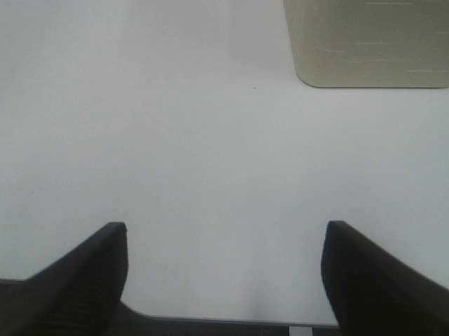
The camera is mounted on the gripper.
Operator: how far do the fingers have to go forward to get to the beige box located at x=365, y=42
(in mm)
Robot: 300 millimetres
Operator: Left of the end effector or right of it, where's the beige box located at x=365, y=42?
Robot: right
